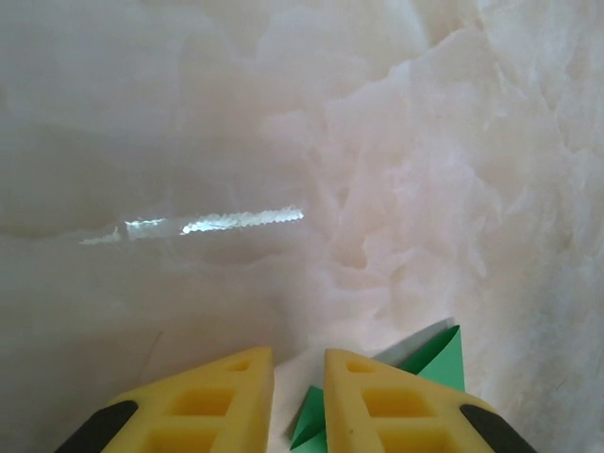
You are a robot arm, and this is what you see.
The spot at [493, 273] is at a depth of 0.154 meters.
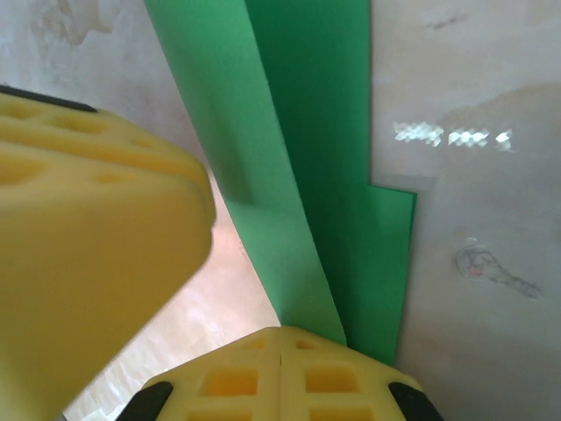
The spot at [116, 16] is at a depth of 0.119 meters.
